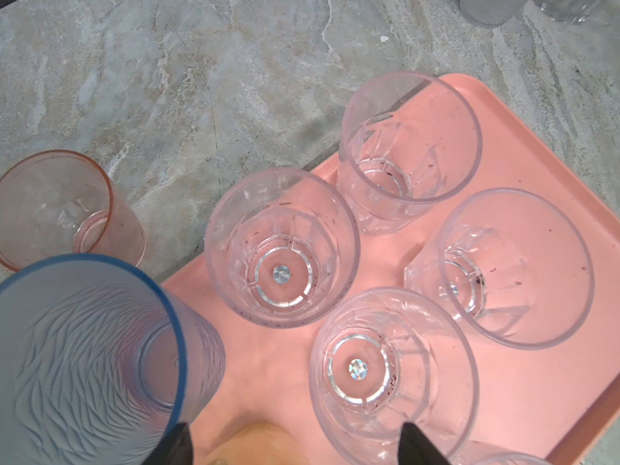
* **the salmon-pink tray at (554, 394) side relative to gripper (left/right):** right
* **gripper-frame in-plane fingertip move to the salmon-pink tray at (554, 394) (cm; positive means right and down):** [19.6, 11.8]
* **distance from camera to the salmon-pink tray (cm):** 25.2
